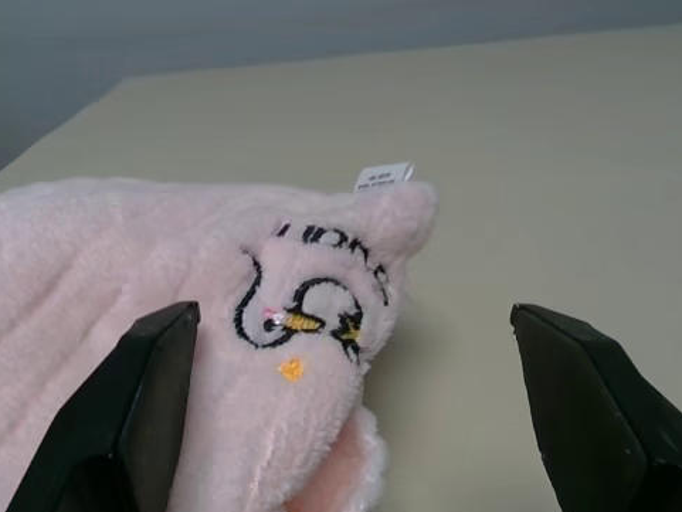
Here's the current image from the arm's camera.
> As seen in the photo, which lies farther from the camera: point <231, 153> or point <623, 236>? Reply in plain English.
Of point <231, 153> and point <623, 236>, the more distant from the viewpoint is point <231, 153>.
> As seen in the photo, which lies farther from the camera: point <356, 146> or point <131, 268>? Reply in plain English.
Of point <356, 146> and point <131, 268>, the more distant from the viewpoint is point <356, 146>.
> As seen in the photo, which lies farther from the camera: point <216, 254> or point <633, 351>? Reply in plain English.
Of point <216, 254> and point <633, 351>, the more distant from the viewpoint is point <633, 351>.
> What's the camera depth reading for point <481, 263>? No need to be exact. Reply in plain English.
In this image, the depth of point <481, 263> is roughly 316 millimetres.
